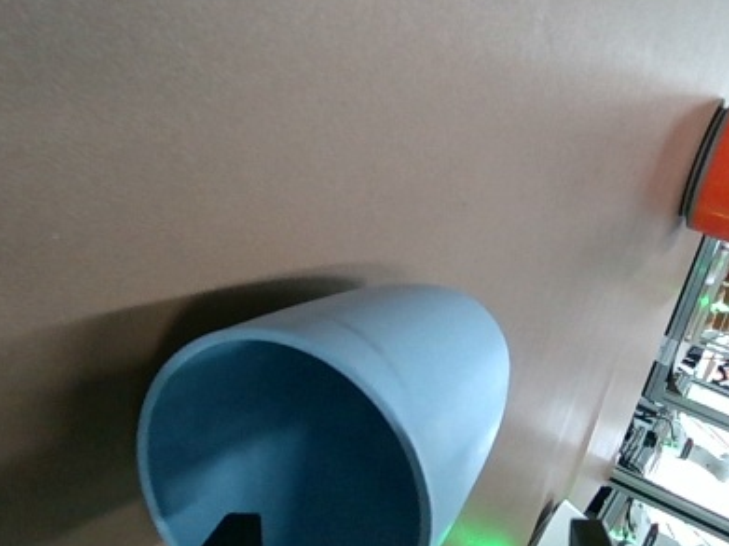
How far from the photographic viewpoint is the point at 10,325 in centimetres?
14.3

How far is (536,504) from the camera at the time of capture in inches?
30.91

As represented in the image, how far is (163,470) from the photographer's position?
0.186m

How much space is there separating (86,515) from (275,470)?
0.165 feet

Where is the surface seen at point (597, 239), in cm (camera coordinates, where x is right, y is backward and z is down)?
(18.8, -56.6, -2.7)

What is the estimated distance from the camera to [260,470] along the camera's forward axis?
0.675 feet

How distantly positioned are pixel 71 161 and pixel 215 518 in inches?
3.96

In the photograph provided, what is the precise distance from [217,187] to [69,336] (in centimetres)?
4.7

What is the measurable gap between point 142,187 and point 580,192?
0.364m

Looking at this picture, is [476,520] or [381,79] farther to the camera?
[476,520]

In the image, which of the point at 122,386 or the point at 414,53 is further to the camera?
the point at 414,53

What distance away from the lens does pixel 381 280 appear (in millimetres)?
266

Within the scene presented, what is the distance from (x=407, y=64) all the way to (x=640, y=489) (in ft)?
4.978

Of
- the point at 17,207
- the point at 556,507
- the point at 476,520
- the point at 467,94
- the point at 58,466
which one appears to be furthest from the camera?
the point at 556,507

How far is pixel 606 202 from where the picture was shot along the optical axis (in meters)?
0.545

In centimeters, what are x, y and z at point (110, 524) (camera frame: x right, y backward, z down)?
(-6.3, -18.7, 6.3)

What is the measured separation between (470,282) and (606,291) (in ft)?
1.274

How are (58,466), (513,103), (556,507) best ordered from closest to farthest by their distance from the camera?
(58,466) → (513,103) → (556,507)

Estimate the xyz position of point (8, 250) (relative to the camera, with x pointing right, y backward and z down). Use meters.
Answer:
(-0.062, -0.137, -0.004)

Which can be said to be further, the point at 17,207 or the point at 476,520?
the point at 476,520

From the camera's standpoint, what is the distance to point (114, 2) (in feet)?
0.451

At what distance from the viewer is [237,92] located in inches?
6.72

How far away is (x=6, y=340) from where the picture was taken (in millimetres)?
143
